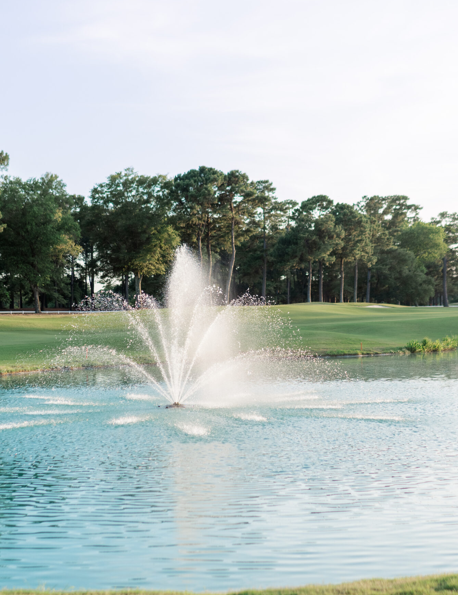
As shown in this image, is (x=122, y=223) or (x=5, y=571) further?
(x=122, y=223)

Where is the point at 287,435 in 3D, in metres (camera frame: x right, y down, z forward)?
(1.23, 2.93, 15.49)

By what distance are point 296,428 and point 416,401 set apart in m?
5.77

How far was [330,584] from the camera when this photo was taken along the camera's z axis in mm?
6936

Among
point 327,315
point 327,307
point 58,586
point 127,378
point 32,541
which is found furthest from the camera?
point 327,307

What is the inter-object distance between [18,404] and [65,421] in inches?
136

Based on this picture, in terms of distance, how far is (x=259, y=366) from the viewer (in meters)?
31.6

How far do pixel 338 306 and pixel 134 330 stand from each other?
34.1 metres

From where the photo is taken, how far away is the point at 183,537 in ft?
29.6

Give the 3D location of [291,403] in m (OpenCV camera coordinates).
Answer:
(1.74, 2.92, 20.06)

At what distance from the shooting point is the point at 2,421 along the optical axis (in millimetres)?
17498

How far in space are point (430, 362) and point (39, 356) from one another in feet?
57.8

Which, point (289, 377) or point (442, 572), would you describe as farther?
point (289, 377)

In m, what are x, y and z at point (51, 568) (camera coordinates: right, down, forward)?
(-1.94, 2.95, 8.00)

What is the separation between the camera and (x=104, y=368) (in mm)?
30397

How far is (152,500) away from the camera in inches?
420

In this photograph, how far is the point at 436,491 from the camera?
438 inches

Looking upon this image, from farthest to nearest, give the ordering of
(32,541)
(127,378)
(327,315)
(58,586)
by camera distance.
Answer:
(327,315) → (127,378) → (32,541) → (58,586)

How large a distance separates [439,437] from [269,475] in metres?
4.91

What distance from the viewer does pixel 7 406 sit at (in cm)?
1987

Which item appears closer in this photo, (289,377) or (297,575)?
(297,575)

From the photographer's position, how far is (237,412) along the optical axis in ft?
61.0

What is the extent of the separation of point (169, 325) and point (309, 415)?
3006cm
